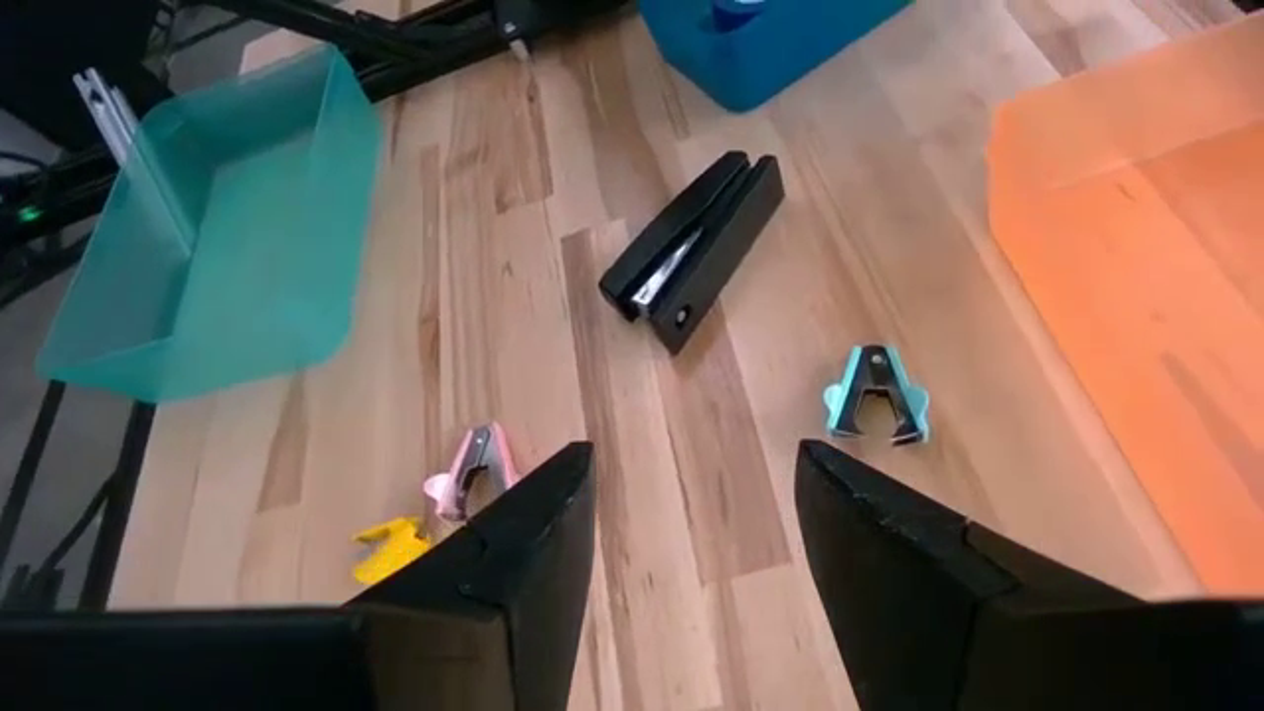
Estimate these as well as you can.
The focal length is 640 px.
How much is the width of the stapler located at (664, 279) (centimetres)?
approx. 5.2 centimetres

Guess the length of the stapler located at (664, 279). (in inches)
approx. 4.4 inches

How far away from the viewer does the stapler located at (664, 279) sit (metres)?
approx. 0.350 metres

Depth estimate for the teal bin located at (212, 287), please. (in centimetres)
approx. 50.0 centimetres

